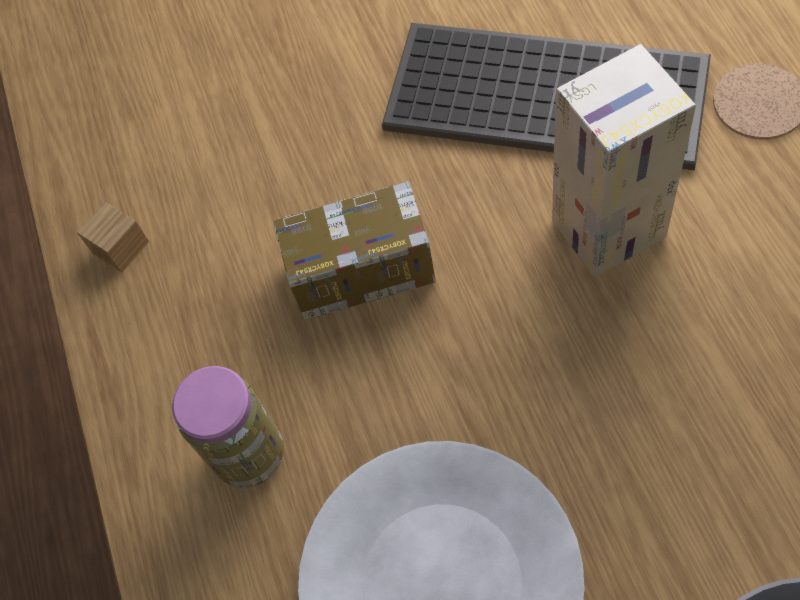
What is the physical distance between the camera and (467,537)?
0.843m

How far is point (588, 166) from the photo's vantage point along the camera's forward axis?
0.816 meters

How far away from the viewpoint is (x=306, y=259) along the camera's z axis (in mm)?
896

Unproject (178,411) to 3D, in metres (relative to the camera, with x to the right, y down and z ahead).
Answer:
(-0.167, 0.084, 0.790)

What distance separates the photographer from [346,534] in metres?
0.847

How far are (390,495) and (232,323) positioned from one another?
0.225 m

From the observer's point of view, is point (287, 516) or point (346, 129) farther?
point (346, 129)

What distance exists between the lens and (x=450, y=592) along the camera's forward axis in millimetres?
825

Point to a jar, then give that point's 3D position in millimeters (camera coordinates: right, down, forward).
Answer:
(228, 426), at (-128, 94, 780)

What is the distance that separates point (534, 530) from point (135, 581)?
12.96 inches

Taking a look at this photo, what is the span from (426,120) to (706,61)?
10.90 inches

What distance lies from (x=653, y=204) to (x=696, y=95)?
0.181 m

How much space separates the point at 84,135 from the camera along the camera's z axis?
1079 millimetres

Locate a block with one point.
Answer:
(113, 237)

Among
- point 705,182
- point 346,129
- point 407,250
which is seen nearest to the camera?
point 407,250

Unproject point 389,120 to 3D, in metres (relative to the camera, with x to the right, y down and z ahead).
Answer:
(-0.010, -0.176, 1.026)

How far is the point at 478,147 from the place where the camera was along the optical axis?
1017mm

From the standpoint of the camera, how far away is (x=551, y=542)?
82.2 cm

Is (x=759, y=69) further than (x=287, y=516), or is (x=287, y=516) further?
(x=759, y=69)
